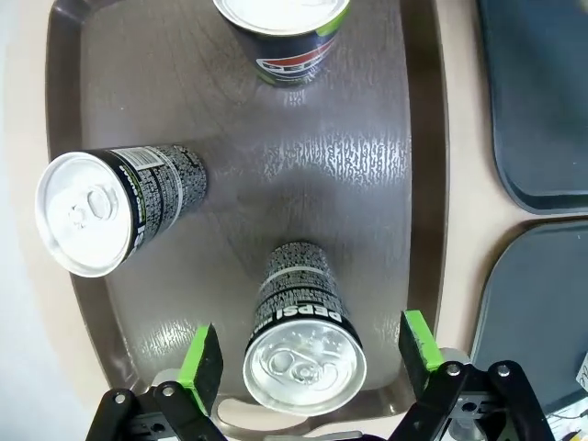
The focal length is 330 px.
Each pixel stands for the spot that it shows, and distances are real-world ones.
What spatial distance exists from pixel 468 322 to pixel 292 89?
0.242 meters

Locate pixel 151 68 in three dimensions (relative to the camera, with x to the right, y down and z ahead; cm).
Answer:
(-10.3, -11.3, 20.8)

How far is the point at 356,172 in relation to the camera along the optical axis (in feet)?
0.743

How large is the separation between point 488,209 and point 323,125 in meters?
0.146

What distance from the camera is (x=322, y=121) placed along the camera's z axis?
21.8 centimetres

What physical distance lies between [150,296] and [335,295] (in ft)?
0.566

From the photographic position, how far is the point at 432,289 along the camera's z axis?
9.15 inches

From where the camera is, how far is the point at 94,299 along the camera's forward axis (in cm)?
24.4

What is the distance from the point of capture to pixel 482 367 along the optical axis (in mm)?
272

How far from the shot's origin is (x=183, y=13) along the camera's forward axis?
0.197 metres

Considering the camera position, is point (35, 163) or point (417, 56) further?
point (35, 163)

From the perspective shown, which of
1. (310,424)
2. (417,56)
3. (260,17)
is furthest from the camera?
(310,424)

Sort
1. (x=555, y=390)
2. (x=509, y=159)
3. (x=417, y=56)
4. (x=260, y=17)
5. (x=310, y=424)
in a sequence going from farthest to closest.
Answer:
(x=555, y=390) > (x=310, y=424) > (x=509, y=159) > (x=417, y=56) > (x=260, y=17)

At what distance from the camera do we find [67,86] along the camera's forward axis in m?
0.201

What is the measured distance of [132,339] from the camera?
0.879ft

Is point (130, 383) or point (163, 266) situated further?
point (130, 383)

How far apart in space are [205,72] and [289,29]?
0.436ft

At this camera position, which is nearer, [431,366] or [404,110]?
[431,366]

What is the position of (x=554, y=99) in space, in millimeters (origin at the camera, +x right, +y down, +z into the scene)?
(222, -106, 206)

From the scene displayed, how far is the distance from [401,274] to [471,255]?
0.063 meters

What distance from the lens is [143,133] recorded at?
0.723 ft

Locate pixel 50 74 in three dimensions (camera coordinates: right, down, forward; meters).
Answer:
(-0.185, -0.114, 0.186)

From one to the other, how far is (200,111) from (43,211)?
13.2cm
